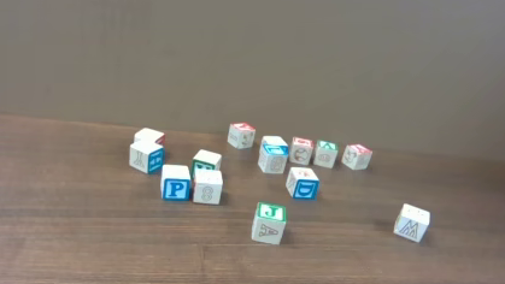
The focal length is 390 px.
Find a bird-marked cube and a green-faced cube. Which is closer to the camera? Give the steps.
Bird-marked cube: at (269, 224), depth ≈ 39.8 cm
Green-faced cube: at (326, 154), depth ≈ 58.8 cm
Comparison: 39.8 < 58.8
Answer: bird-marked cube
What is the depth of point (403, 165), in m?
0.658
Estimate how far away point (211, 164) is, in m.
0.476
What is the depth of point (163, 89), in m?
0.586
